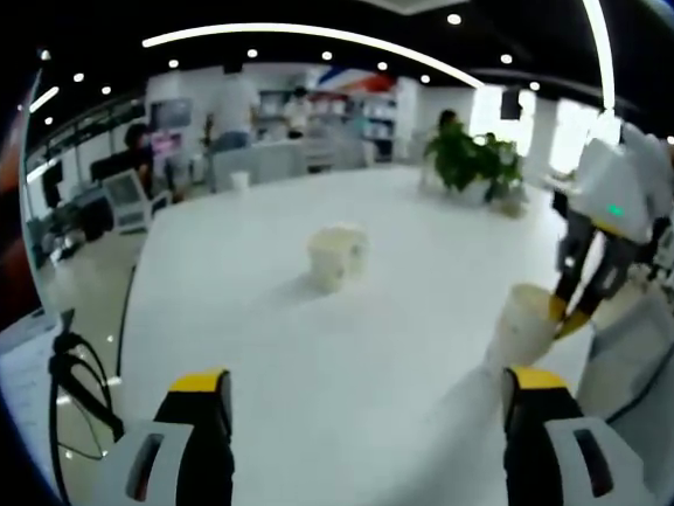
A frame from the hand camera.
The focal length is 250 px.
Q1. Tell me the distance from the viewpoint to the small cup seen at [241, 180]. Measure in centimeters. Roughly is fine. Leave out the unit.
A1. 86

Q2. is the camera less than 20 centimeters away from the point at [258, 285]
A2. No.

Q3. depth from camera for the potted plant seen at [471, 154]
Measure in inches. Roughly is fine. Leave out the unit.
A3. 27

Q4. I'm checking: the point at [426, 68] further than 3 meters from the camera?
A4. Yes.

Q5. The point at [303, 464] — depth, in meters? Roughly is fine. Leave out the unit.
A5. 0.17

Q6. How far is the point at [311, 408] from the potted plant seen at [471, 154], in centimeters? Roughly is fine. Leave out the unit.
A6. 81

